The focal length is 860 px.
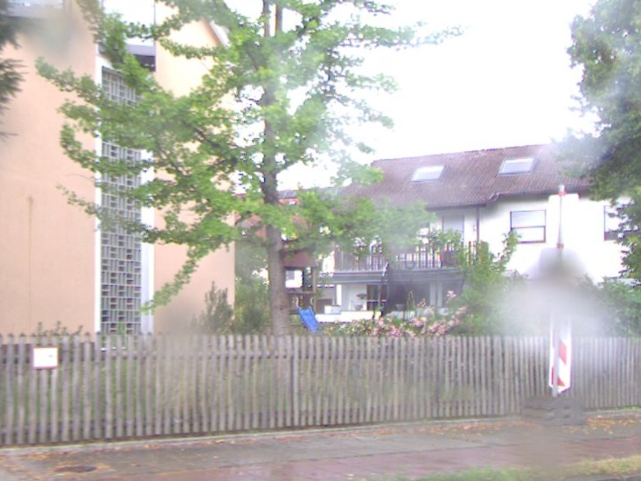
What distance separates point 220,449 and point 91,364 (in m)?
2.11

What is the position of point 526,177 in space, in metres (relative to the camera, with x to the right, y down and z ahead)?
(8.41, -2.46, 38.50)

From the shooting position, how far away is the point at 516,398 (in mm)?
11875

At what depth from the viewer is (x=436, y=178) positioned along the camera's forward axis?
133 ft

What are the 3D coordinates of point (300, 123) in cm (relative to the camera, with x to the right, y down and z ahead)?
(-28, -134, 1060)

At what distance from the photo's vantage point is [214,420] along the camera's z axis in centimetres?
884

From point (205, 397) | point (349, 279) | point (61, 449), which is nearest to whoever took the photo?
point (61, 449)

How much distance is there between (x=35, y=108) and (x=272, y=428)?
348 inches

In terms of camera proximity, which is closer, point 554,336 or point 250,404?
point 250,404

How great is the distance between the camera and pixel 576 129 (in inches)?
839

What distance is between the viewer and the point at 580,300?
13376 mm

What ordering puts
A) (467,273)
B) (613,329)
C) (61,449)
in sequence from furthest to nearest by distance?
(467,273) → (613,329) → (61,449)

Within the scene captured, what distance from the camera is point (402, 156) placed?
45.3 meters

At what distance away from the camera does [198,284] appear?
64.3ft

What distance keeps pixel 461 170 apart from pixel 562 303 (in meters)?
29.7

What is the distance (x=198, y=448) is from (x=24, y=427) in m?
1.77

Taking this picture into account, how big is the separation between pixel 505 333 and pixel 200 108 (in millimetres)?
5043

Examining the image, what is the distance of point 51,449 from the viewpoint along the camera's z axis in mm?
7513

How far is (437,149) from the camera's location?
45756 mm

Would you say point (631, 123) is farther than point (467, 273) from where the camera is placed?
Yes

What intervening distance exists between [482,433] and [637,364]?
266cm

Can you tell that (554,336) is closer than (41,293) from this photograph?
Yes

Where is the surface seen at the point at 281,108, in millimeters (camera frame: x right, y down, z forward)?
(-400, -1174, 8202)
